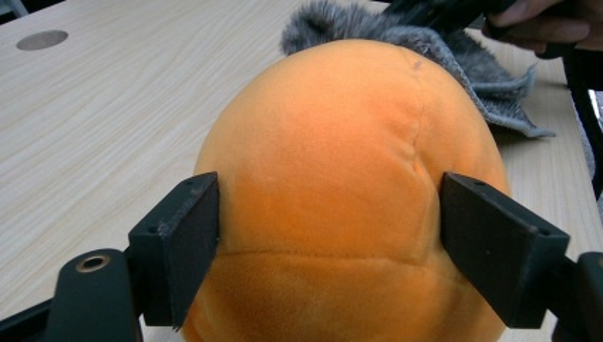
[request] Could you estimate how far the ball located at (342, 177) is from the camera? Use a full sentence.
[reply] From the lens, the ball located at (342, 177) is about 8.3 centimetres away.
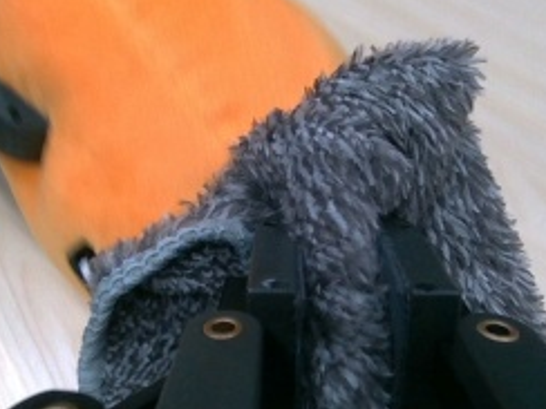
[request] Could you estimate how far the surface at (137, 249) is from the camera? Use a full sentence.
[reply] From the lens, the surface at (137, 249) is about 9.7 centimetres away.
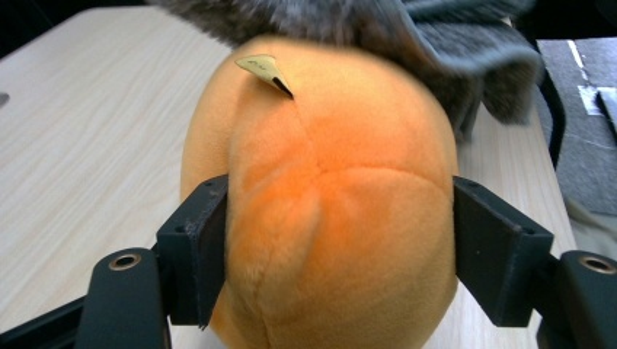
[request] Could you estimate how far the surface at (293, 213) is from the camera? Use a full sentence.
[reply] From the lens, the surface at (293, 213) is about 6.4 centimetres away.
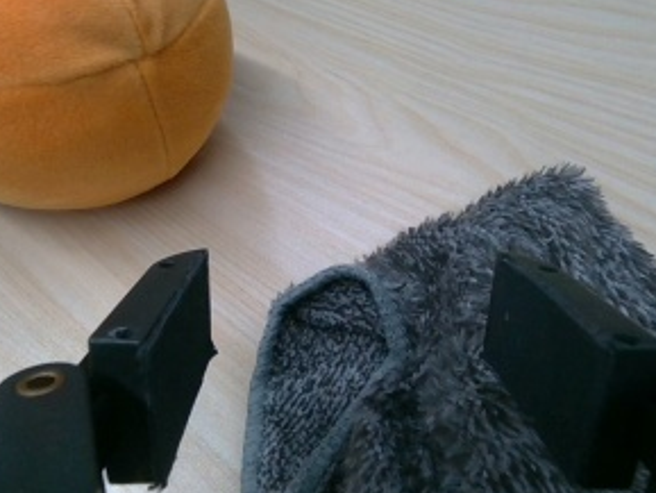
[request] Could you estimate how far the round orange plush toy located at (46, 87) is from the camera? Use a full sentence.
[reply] From the lens, the round orange plush toy located at (46, 87) is about 13.5 centimetres away.
